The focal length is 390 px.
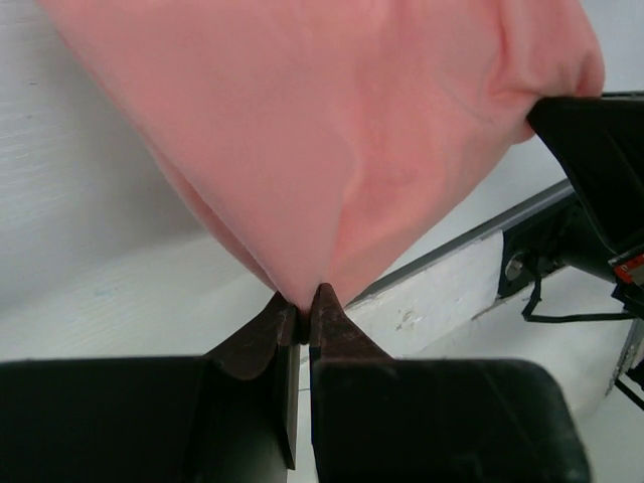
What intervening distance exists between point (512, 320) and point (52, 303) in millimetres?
417

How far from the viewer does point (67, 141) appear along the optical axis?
14.9 cm

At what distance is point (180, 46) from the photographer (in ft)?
0.493

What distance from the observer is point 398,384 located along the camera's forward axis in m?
0.033

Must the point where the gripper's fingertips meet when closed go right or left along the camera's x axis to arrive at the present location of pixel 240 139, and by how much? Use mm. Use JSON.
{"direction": "left", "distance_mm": 30}

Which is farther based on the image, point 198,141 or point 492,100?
point 492,100

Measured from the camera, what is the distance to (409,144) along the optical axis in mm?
189

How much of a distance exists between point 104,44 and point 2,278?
0.099 m

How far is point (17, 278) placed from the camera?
0.158 m

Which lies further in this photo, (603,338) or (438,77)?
(603,338)

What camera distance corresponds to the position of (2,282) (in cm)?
15.6

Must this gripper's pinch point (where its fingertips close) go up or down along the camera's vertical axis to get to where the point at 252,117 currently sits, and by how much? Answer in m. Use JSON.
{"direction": "up", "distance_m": 0.072}

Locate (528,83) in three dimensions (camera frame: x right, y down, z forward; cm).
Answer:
(9.7, -7.8, 18.5)

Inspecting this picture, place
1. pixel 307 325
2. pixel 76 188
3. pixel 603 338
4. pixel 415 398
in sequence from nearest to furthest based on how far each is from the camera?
pixel 415 398 < pixel 307 325 < pixel 76 188 < pixel 603 338

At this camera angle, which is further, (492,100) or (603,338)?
(603,338)

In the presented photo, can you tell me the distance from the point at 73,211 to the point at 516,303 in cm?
40.7

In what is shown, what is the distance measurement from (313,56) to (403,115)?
50 millimetres

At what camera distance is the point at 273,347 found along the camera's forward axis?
87mm

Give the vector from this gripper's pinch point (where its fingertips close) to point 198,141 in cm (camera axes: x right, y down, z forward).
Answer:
(-4.5, -5.9, 0.8)

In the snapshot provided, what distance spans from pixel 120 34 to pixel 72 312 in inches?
4.64

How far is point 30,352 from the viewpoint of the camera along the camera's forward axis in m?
0.172

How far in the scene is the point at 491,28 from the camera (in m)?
0.185

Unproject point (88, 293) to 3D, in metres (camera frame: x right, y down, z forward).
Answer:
(-0.106, 0.021, 0.175)

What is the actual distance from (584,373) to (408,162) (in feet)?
2.128

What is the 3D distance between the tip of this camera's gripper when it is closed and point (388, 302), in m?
0.156

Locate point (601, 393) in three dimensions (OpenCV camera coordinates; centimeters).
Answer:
(53.3, 28.3, 75.1)

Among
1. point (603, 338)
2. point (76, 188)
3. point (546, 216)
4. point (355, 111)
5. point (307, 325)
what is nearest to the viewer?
point (307, 325)
